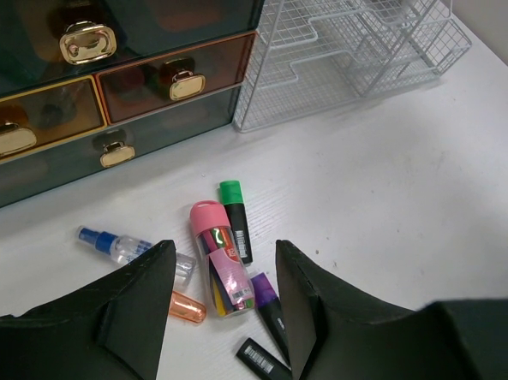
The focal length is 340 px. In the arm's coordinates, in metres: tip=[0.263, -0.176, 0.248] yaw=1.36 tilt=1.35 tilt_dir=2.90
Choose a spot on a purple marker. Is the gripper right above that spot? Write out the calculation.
Purple marker: at (269, 305)
Where the gripper would land: (197, 320)
Offset right in the picture ~ 0.076 m
Offset up in the picture ~ 0.015 m
Picture right, in the arm's axes = (cos(yaw), sin(yaw)) = (cos(1.36), sin(1.36)) = (0.209, 0.978)
Picture up, in the arm's axes = (-sin(yaw), cos(yaw)) = (-0.978, 0.209)
Move = offset right * picture right + offset up * picture up = 0.076 * (0.209, 0.978) + 0.015 * (-0.978, 0.209) = (0.001, 0.077) m
Goal = tip + move = (0.263, -0.176) + (0.001, 0.077) = (0.264, -0.099) m
Length of the move = sqrt(0.001**2 + 0.077**2) = 0.077 m
Lined up (within 0.02 m)? 0.077 >= 0.02, so no
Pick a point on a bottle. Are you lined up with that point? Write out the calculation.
Bottle: at (229, 284)
Where the gripper would land: (197, 320)
Offset right in the picture ~ 0.028 m
Offset up in the picture ~ 0.030 m
Picture right, in the arm's axes = (cos(yaw), sin(yaw)) = (cos(1.36), sin(1.36)) = (0.209, 0.978)
Picture up, in the arm's axes = (-sin(yaw), cos(yaw)) = (-0.978, 0.209)
Move = offset right * picture right + offset up * picture up = 0.028 * (0.209, 0.978) + 0.030 * (-0.978, 0.209) = (-0.023, 0.034) m
Goal = tip + move = (0.263, -0.176) + (-0.023, 0.034) = (0.240, -0.142) m
Length of the move = sqrt((-0.023)**2 + 0.034**2) = 0.041 m
Lined up (within 0.02 m)? 0.041 >= 0.02, so no
